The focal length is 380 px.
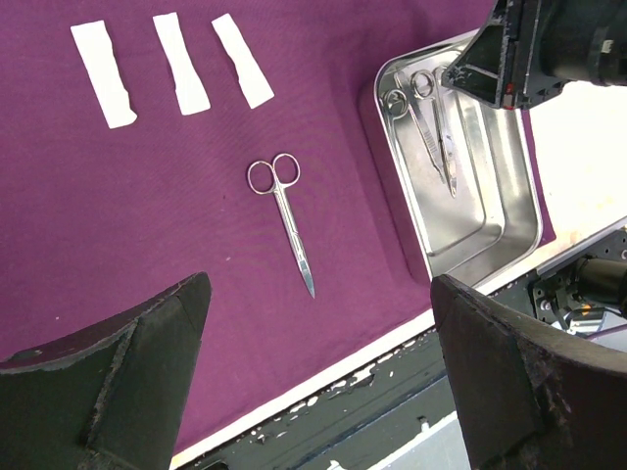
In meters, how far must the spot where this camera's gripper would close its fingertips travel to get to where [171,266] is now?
0.208

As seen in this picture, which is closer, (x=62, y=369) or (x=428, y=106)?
(x=62, y=369)

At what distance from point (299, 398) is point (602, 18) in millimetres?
383

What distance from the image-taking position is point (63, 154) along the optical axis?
0.276m

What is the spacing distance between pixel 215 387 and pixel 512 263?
33.1cm

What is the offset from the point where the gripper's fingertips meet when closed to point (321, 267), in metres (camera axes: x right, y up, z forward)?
(0.002, -0.012, 0.222)

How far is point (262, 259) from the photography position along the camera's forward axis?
347 mm

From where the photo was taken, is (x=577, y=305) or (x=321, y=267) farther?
(x=577, y=305)

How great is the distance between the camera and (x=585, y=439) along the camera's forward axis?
6.4cm

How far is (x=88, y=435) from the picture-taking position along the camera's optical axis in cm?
7.3

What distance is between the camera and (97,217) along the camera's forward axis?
0.291 m

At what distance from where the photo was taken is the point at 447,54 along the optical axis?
387mm

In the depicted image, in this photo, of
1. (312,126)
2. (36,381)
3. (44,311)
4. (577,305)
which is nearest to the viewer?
(36,381)

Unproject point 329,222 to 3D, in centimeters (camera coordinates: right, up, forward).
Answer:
(1.1, 1.2, 36.8)

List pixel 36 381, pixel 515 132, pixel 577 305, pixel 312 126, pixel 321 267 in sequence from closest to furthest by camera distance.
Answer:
1. pixel 36 381
2. pixel 312 126
3. pixel 321 267
4. pixel 515 132
5. pixel 577 305

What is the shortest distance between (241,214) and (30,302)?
17.0 cm

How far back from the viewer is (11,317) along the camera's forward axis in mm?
278

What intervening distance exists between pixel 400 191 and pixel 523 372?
29.9cm

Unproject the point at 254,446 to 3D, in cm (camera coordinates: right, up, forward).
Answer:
(-6.3, -20.6, 37.1)

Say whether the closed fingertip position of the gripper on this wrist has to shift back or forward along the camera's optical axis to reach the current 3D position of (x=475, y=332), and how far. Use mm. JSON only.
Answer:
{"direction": "back", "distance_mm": 43}

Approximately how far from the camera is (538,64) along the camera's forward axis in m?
0.264

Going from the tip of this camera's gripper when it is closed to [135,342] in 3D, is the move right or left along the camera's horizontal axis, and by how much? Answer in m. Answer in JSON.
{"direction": "left", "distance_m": 0.045}

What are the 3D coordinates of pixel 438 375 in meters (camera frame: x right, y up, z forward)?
(0.143, -0.167, 0.453)

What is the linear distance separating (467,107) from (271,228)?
0.826 feet

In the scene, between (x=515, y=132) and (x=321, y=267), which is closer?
(x=321, y=267)

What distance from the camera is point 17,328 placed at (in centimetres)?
28.0
